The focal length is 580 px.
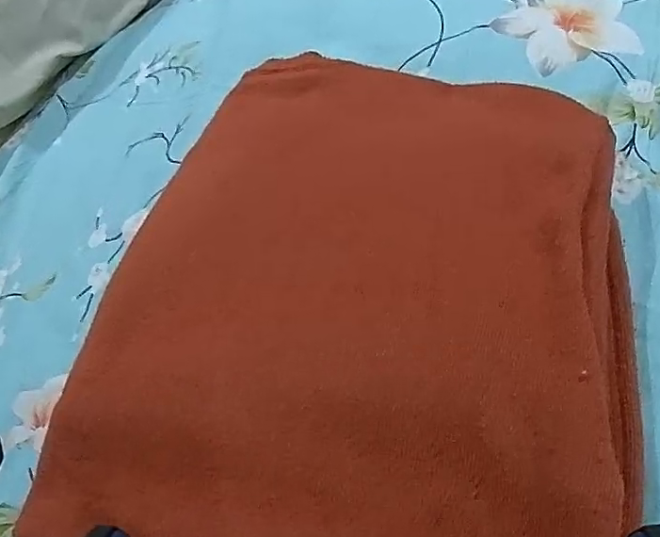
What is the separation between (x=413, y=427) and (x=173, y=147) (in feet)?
1.035

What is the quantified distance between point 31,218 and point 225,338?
0.952ft

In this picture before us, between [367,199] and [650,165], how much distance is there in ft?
0.526

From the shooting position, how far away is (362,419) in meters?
0.188

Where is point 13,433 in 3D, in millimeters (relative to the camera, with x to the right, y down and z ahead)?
(-173, 82, 271)

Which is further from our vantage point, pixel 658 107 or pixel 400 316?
pixel 658 107

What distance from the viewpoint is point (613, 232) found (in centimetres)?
22.6

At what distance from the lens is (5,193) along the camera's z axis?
45.6 cm

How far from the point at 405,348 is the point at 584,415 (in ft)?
0.221

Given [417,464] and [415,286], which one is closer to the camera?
[417,464]

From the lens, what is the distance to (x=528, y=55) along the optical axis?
0.359m

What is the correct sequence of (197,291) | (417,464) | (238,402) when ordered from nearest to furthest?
(417,464) < (238,402) < (197,291)

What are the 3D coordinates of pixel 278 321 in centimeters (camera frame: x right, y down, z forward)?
(-2.0, 2.1, 22.6)

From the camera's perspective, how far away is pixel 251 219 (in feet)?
0.889

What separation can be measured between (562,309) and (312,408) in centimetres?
9.4

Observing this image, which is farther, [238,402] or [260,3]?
[260,3]

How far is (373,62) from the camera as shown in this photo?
40.4 centimetres

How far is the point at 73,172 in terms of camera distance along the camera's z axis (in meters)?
0.454

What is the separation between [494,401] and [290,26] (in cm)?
40.3

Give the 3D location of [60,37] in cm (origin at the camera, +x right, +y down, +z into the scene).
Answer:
(-30.5, -27.2, 57.2)

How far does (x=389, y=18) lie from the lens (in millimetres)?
434

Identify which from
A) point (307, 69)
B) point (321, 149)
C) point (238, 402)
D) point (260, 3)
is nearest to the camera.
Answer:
point (238, 402)

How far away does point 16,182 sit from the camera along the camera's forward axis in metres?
0.470
